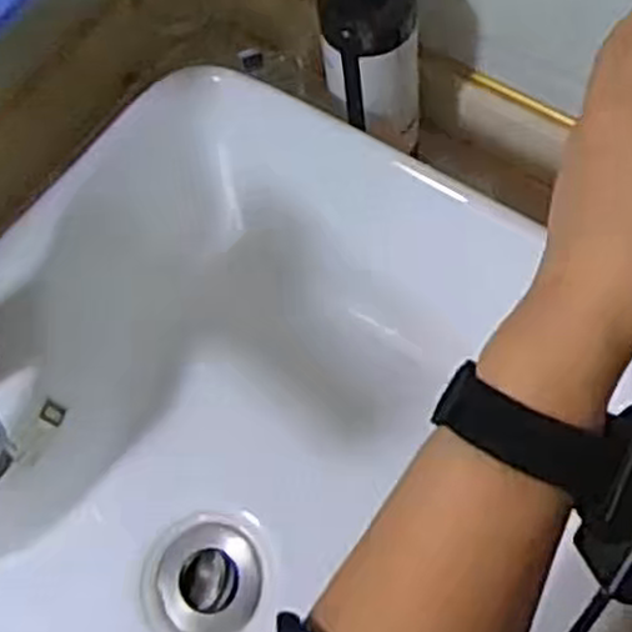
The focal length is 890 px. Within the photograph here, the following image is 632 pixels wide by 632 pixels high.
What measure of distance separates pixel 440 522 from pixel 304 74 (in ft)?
1.405

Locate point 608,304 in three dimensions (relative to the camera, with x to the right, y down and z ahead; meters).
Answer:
(0.096, -0.005, 0.304)

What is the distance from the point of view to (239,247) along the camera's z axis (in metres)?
0.575

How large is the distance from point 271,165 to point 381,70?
0.089 m

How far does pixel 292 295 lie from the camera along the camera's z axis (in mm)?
580

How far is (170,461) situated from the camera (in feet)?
1.849

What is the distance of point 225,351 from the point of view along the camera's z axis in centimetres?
58.1

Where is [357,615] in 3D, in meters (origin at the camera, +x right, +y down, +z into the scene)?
(0.012, 0.094, 0.300)

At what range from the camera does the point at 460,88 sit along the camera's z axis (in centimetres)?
59.5

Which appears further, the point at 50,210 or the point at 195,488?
the point at 195,488

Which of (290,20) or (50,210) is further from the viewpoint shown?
(290,20)

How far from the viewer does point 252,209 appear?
57.1 centimetres

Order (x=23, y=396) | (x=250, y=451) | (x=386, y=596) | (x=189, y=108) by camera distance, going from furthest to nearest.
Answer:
(x=250, y=451) > (x=189, y=108) > (x=23, y=396) > (x=386, y=596)

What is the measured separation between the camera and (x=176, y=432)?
0.567 meters

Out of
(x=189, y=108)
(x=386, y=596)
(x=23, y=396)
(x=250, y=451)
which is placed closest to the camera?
(x=386, y=596)

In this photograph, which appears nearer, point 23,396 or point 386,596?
point 386,596

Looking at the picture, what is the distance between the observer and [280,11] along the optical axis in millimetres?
628

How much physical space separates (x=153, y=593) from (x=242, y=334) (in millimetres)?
164

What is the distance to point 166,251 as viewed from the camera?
0.549m

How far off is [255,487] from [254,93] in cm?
25.0

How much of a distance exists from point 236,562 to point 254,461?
0.280ft

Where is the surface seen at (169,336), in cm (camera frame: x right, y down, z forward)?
(-9.3, 1.2, 56.0)

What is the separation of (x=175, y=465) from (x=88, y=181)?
18.8 cm
